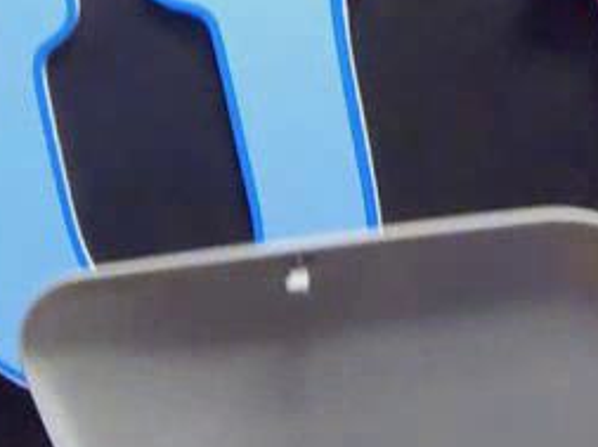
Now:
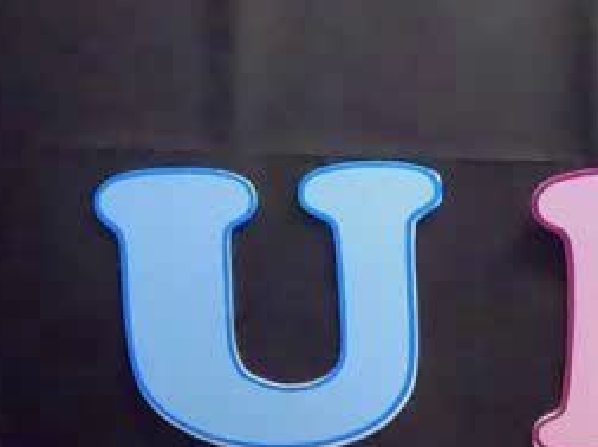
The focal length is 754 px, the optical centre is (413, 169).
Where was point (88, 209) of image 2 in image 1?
out of view
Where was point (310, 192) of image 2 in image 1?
out of view
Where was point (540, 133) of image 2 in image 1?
out of view
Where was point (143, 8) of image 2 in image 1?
out of view
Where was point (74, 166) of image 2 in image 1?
out of view
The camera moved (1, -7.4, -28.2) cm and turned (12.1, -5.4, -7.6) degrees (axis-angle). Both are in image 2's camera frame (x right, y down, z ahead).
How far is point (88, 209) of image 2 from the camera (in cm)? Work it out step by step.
In image 1: out of view, so can't triangulate
Depth: about 70.7 cm
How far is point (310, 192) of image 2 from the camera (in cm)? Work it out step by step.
In image 1: out of view, so can't triangulate
Depth: about 69.9 cm
